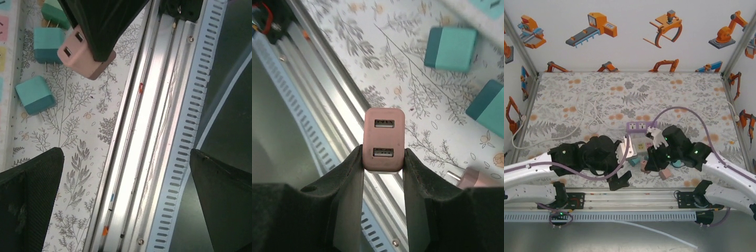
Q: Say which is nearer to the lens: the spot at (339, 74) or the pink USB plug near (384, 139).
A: the pink USB plug near (384, 139)
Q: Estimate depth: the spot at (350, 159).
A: roughly 0.115 m
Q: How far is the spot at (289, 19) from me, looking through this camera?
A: roughly 0.344 m
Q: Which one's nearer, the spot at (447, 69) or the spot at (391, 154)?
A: the spot at (391, 154)
